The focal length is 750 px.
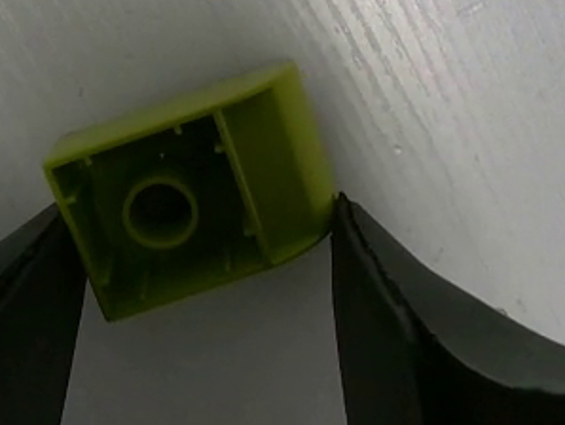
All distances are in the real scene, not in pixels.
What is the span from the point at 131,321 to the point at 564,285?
0.091 meters

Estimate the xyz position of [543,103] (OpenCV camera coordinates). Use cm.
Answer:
(5.2, -2.2, 15.0)

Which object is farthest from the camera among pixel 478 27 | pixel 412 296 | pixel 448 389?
pixel 478 27

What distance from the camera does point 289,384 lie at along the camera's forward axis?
0.163 meters

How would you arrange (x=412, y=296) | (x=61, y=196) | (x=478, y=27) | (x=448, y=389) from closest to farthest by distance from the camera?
(x=448, y=389), (x=412, y=296), (x=61, y=196), (x=478, y=27)

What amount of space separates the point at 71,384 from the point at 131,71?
0.224 feet

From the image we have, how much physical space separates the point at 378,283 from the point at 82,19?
77 mm

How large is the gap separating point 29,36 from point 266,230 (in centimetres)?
5.9

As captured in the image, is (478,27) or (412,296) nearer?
(412,296)

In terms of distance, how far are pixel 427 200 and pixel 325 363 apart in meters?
0.041

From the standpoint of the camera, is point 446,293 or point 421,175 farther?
point 421,175

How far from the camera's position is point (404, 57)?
0.145m

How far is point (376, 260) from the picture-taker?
0.369ft

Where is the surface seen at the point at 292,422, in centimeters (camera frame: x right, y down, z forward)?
(0.2, 4.5, 16.6)

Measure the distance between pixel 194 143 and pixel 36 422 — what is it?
0.174 ft

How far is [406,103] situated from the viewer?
0.148m

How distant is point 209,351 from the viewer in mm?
160

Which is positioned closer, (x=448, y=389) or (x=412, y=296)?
(x=448, y=389)

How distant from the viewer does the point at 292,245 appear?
135mm

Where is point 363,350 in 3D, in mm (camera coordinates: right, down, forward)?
(12, 21, 118)

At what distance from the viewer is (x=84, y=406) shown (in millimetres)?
162

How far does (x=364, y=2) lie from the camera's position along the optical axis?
0.464 feet

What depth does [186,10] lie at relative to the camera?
0.139 meters
